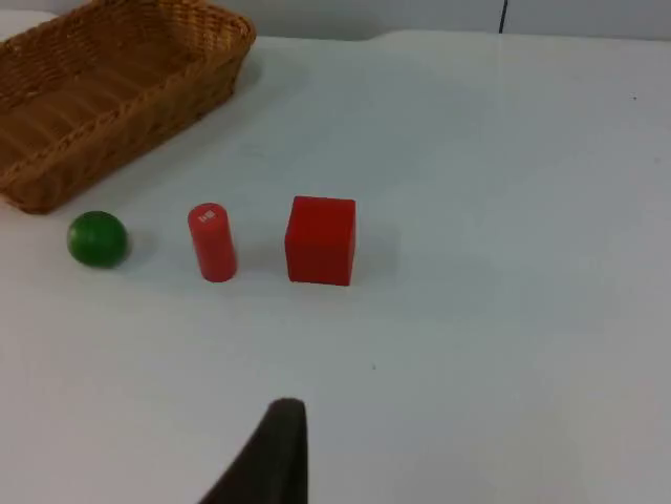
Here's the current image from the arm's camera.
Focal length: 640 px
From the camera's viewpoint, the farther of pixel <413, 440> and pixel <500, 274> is pixel <500, 274>.
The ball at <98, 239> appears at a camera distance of 48.4 centimeters.
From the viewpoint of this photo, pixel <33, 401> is 43.6 centimeters away.
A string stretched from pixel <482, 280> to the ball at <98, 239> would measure 29.4 centimeters.
